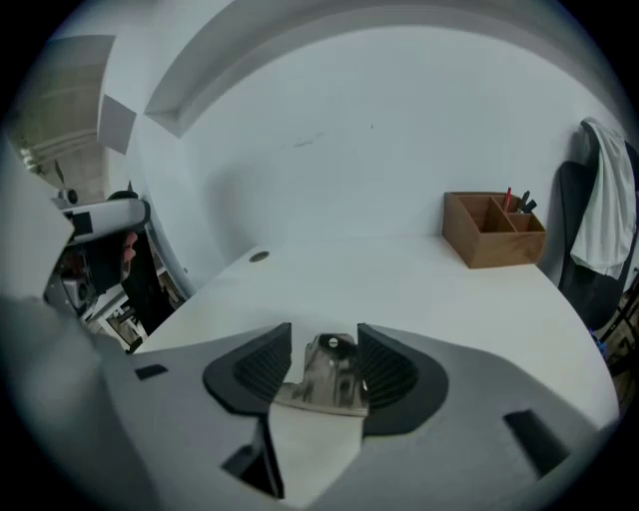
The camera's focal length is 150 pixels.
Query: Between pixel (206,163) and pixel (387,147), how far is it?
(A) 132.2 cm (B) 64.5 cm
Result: (B)
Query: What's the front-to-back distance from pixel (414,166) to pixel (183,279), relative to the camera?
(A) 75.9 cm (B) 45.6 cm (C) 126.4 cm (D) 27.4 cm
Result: (D)
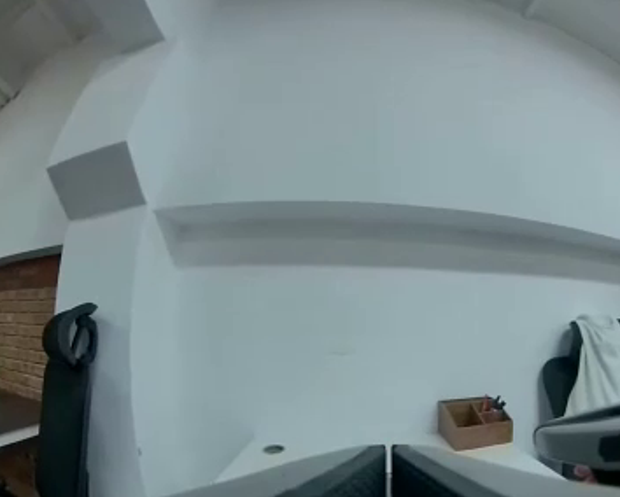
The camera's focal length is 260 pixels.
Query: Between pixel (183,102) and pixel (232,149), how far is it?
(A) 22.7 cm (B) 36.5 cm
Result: (B)
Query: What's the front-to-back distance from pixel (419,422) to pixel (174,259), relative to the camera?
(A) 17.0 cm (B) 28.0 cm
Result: (B)
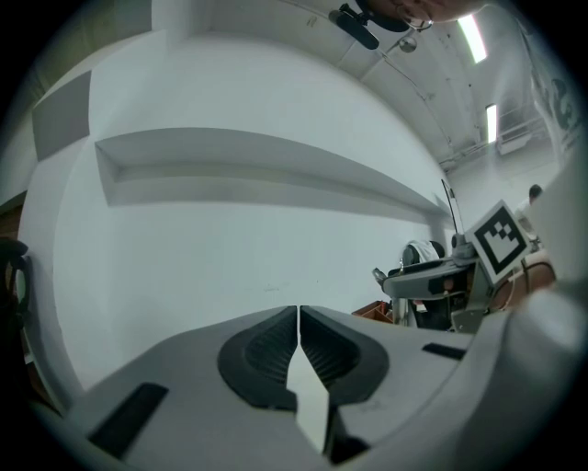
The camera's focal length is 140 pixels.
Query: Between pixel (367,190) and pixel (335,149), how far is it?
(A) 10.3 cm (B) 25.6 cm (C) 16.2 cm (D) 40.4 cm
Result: (D)
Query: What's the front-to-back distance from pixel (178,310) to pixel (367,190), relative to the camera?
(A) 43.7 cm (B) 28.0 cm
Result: (A)
